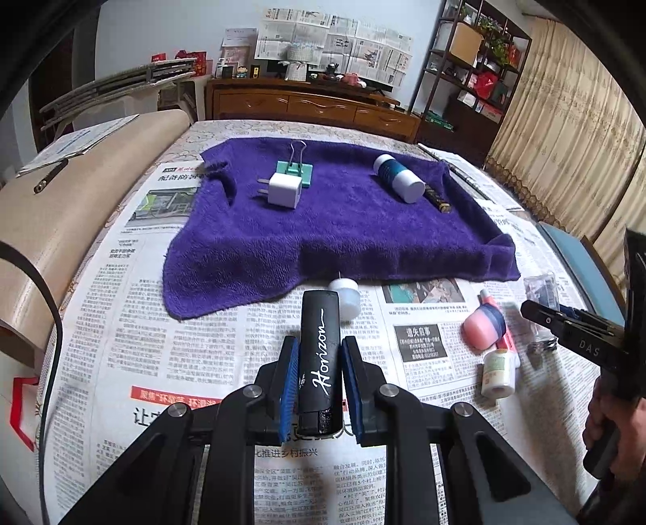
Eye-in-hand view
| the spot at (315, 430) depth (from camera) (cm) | 9.2 |
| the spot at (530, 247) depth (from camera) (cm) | 33.1 |
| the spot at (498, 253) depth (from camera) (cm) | 21.9 |
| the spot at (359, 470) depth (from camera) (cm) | 11.0 |
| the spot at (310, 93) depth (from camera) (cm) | 157.4 |
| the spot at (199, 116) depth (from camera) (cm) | 147.0 |
